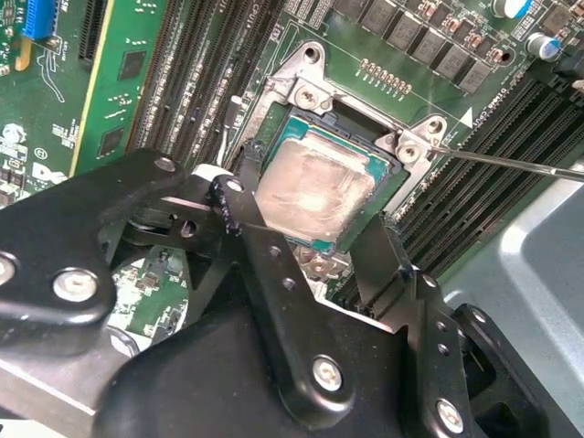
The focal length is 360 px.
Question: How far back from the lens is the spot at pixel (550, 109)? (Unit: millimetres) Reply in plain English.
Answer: That's 137 millimeters.

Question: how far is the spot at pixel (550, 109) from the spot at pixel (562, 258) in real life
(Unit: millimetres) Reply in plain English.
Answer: roughly 60 millimeters

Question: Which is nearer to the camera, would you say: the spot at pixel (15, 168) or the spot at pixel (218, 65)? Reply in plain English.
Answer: The spot at pixel (218, 65) is the nearer one.

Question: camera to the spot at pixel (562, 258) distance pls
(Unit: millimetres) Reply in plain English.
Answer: Somewhere near 147 millimeters.

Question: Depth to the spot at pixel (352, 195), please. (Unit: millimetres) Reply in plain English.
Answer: Around 153 millimeters.

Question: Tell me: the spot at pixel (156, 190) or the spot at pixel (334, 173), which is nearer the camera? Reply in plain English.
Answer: That would be the spot at pixel (156, 190).

